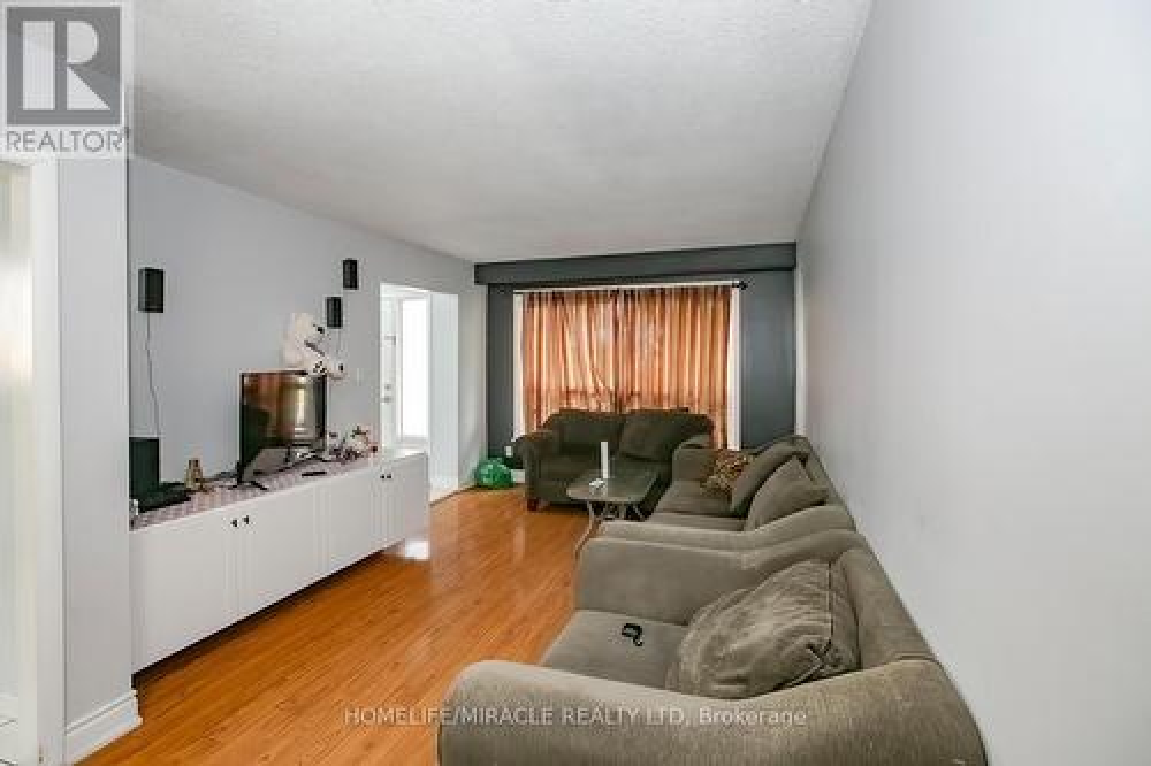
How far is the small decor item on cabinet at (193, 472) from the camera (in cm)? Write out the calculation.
Endpoints: (195, 457), (194, 492)
Actual size ≈ 18.2 cm
Apparent size = √((195 - 194)² + (492 - 457)²) = 35 px
Focal length ≈ 580 px
Depth = focal length × actual size / apparent size = 580 × 18.2 / 35 = 301.6 cm
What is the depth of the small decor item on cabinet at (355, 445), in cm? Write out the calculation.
Endpoints: (338, 446), (378, 446)
Actual size ≈ 28.0 cm
Apparent size = 378 - 338 = 40 px
Depth = focal length × actual size / apparent size = 580 × 28.0 / 40 = 406.0 cm
